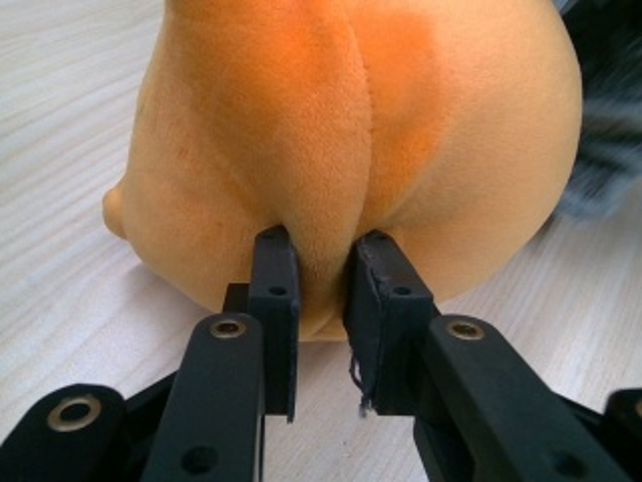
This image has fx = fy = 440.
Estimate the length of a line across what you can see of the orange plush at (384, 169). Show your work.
True size ≈ 11.0 cm
Edge pixels: (127, 169), (568, 169)
Size in pixels = 568 - 127 = 441 px
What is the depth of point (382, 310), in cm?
7.5
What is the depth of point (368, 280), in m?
0.08
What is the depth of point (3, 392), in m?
0.14
